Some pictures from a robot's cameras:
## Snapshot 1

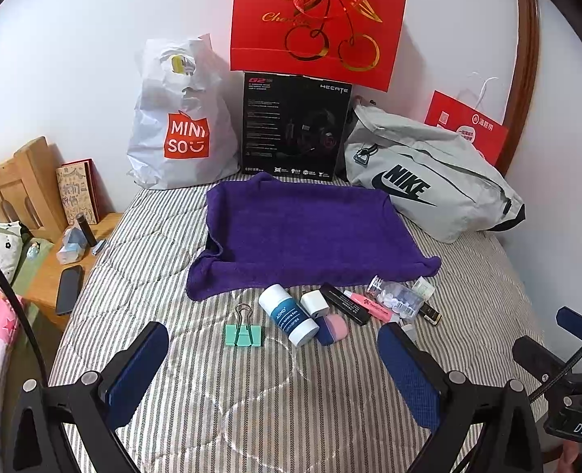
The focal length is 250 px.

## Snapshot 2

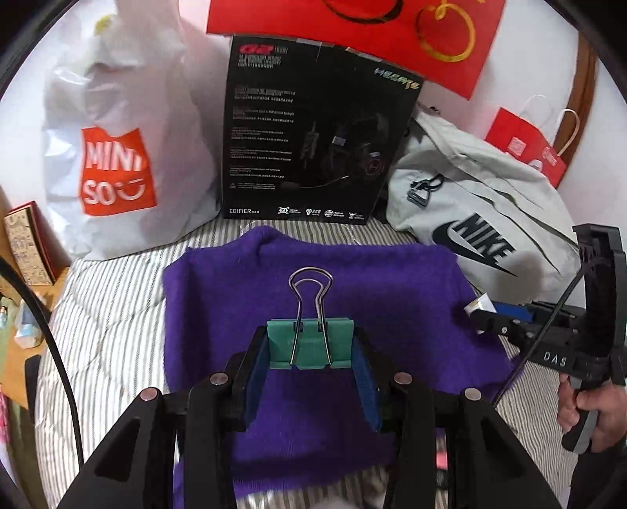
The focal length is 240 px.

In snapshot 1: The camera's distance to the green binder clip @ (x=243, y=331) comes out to 268 mm.
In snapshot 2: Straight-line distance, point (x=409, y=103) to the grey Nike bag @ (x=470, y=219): 171 mm.
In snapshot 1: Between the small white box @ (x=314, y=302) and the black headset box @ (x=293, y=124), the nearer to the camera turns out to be the small white box.
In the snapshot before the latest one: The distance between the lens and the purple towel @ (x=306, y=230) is 424 mm.
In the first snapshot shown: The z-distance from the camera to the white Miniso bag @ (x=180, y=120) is 380 mm.
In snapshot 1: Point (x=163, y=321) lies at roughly 274 mm from the camera.
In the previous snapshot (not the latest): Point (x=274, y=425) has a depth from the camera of 202 mm.
